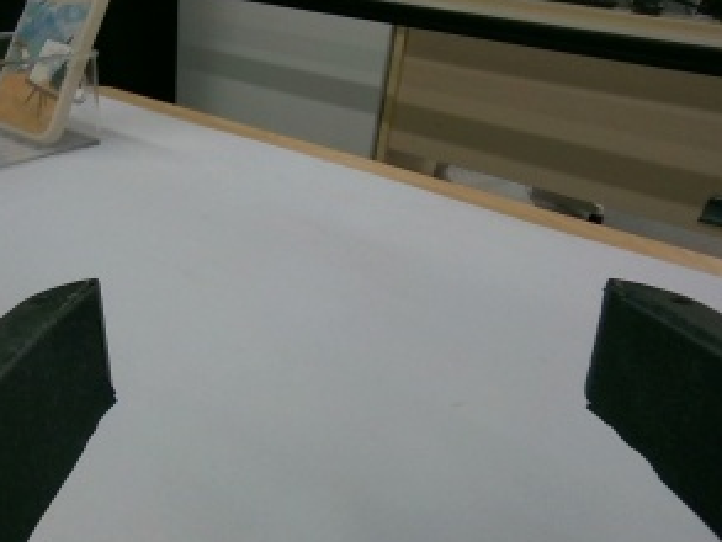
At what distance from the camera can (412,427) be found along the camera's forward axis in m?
0.21

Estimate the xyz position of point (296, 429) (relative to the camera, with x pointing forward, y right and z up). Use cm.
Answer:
(19.8, -2.4, -5.9)

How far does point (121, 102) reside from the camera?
557 mm

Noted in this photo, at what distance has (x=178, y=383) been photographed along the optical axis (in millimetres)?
208

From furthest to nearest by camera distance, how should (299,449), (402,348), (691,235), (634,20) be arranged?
(691,235)
(634,20)
(402,348)
(299,449)

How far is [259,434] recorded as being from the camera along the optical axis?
0.633ft

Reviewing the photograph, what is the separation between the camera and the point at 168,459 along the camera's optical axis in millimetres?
177

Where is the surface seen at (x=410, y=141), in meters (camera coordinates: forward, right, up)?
(1.551, 0.135, 0.369)

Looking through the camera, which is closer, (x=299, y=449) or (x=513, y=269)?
(x=299, y=449)

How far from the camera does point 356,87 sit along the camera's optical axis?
1.51 meters

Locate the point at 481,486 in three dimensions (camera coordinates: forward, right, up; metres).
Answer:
(0.191, 0.041, -0.075)

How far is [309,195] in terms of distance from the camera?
0.39m

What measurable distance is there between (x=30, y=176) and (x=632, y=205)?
136.3 cm

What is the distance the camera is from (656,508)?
195 mm

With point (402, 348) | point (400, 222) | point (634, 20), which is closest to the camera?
point (402, 348)

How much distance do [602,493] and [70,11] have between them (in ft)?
1.49

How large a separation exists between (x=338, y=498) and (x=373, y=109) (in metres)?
1.44

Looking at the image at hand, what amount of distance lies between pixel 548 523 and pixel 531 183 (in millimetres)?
1374

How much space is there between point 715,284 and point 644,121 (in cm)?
108.3

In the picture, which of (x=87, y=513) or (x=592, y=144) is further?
(x=592, y=144)

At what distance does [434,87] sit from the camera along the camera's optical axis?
4.786 feet

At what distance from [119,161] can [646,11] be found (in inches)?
51.49

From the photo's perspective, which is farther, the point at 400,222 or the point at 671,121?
the point at 671,121
